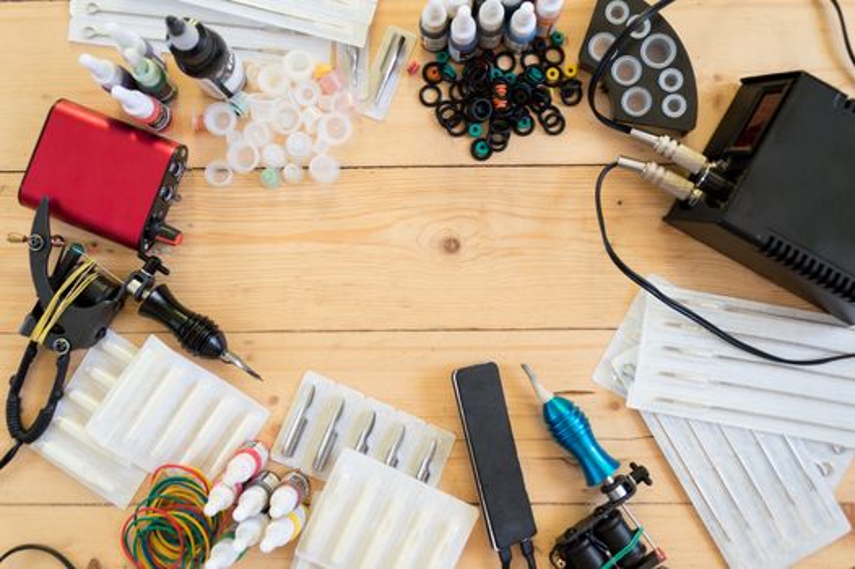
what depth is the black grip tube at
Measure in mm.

563

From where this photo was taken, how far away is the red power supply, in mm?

566

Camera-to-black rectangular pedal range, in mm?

561

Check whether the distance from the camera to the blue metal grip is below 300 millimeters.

No.

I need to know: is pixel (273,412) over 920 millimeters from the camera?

No.

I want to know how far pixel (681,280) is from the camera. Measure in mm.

593

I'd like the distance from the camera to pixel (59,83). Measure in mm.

607

